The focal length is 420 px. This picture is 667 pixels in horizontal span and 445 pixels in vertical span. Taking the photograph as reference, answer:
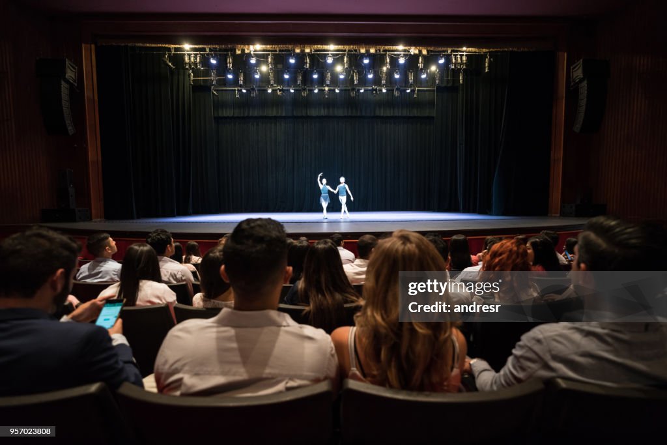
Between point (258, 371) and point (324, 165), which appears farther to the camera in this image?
point (324, 165)

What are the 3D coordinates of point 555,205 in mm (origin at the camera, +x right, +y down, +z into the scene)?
(5462, -417, 10273)

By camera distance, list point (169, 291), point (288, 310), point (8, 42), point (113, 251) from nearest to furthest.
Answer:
point (288, 310) < point (169, 291) < point (113, 251) < point (8, 42)

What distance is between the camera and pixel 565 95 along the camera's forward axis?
392 inches

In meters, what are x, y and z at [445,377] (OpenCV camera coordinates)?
(0.34, 0.47, 1.27)

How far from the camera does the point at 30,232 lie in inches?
54.7

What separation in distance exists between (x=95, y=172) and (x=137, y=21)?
3.49 m

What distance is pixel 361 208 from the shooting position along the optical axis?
14.4 m

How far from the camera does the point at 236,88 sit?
12.8 m

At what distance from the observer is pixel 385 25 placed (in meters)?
9.02

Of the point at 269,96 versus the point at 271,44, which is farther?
the point at 269,96

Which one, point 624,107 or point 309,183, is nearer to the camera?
point 624,107

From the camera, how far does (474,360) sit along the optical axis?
159cm

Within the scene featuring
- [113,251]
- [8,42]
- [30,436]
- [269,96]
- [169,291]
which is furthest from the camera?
[269,96]

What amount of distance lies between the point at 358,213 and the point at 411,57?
4.89m

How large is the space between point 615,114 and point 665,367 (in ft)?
32.8

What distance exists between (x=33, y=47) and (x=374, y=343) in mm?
10511

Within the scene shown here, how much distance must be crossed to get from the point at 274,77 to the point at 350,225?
6395mm

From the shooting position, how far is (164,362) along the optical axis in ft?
4.10

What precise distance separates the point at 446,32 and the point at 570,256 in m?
6.65

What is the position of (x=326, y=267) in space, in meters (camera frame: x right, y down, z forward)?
(-0.04, 0.25, 2.30)

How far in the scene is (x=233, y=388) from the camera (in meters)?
1.20

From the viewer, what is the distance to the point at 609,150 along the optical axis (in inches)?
371
